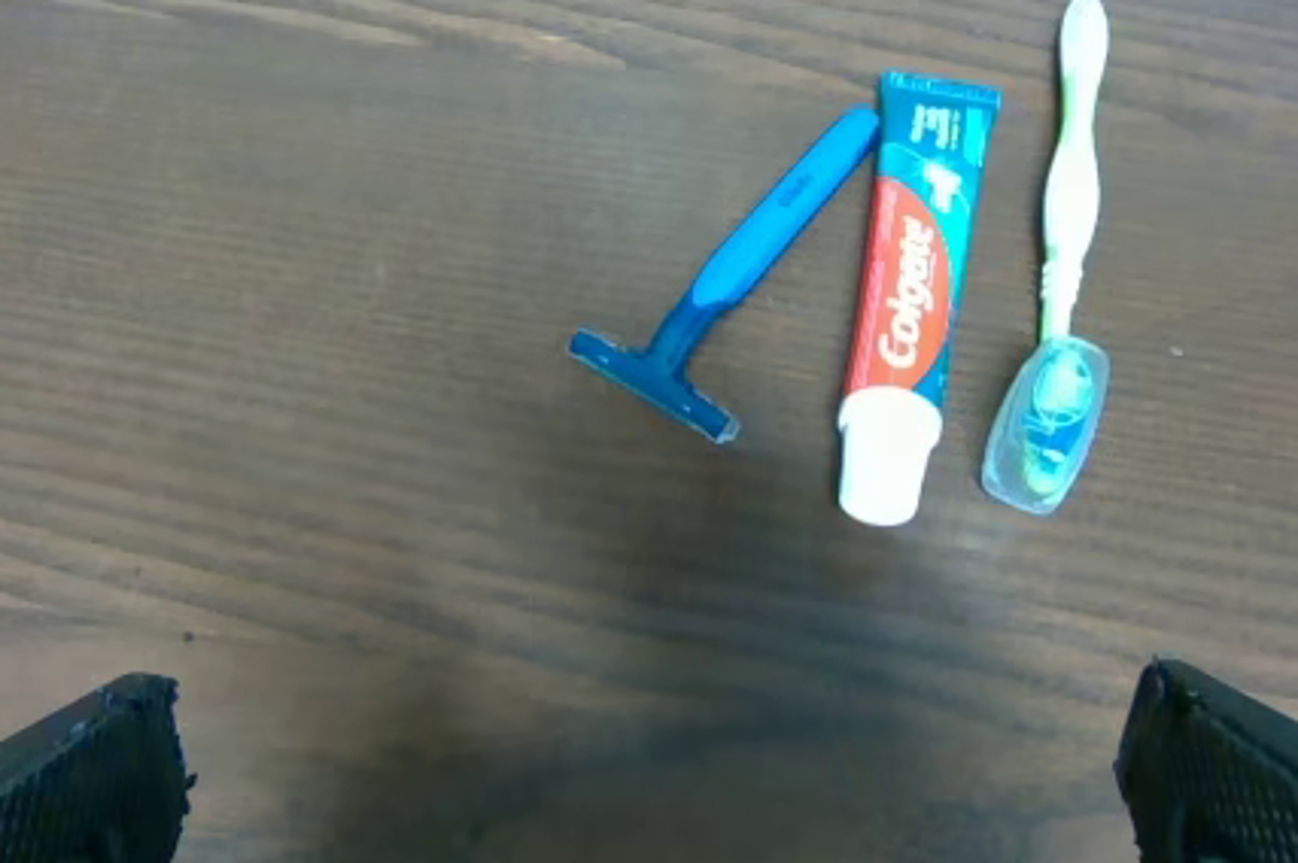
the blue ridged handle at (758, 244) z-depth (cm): 23.8
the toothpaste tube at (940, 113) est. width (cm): 2.1
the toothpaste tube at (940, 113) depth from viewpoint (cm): 27.1
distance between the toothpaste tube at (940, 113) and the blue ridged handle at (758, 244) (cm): 7.5
